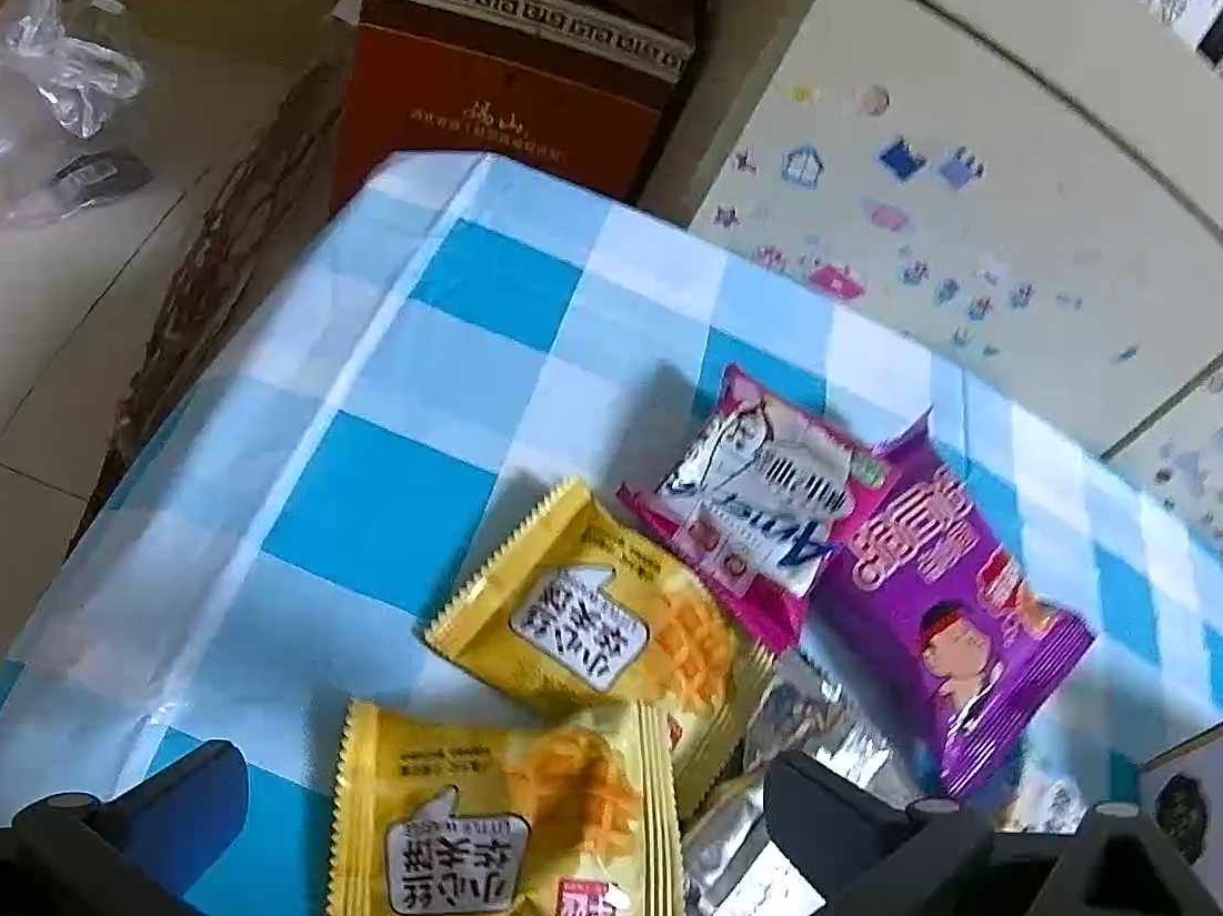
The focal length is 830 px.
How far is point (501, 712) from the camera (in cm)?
21.8
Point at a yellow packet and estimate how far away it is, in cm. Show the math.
Pixel: (584, 614)
Edges: (493, 555), (745, 727)
Span in pixels = sqrt((745 - 493)^2 + (727 - 555)^2) = 305 px
Actual span: about 8.4 cm
Distance from the camera = focal length * actual span / span in pixels = 830 * 8.4 / 305 = 22.9 cm
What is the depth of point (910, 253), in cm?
31.2
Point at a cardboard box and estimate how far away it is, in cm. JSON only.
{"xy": [529, 12], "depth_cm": 41.7}
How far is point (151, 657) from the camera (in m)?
0.200
